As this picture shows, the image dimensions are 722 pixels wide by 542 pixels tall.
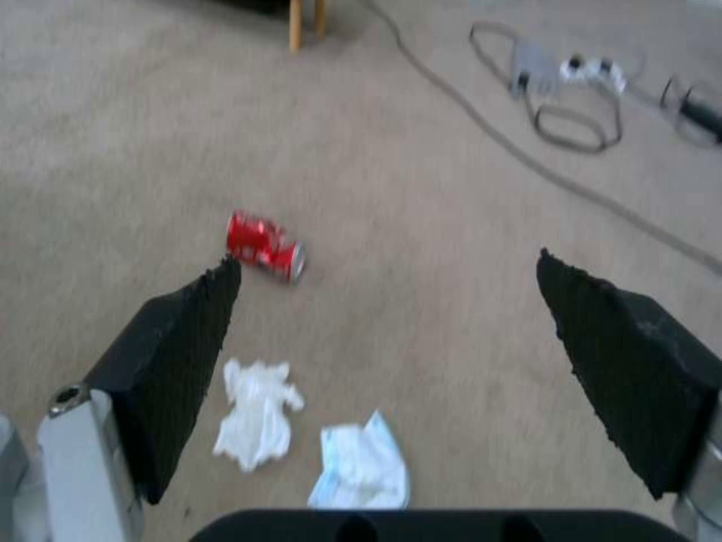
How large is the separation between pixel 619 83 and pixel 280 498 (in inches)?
55.23

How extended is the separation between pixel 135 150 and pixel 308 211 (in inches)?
14.94

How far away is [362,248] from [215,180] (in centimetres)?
31.2

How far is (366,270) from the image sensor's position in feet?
2.016

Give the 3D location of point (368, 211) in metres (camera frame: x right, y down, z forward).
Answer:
(0.013, -0.087, 0.704)

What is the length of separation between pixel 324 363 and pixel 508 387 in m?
0.257

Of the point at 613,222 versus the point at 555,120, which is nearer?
the point at 613,222

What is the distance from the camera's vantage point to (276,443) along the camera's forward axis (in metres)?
0.430

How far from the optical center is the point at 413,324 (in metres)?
0.560

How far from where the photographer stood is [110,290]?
541 millimetres

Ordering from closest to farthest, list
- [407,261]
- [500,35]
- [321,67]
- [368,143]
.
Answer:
1. [407,261]
2. [368,143]
3. [321,67]
4. [500,35]

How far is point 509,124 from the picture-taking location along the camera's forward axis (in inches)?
38.38

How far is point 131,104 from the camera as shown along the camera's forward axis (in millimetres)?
845

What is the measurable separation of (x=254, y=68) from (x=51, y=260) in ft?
2.101

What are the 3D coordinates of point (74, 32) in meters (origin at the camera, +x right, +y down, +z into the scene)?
(-0.811, -0.504, 1.030)

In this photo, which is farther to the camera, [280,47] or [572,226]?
[280,47]

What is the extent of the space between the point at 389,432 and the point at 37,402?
42.5cm

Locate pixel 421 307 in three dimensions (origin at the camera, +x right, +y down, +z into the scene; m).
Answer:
(0.094, 0.043, 0.581)

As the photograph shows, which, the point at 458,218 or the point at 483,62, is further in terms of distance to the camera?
the point at 483,62

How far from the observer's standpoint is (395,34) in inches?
50.46

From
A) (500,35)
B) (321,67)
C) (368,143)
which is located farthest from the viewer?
(500,35)

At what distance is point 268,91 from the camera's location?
0.945 m

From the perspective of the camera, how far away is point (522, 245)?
27.20 inches
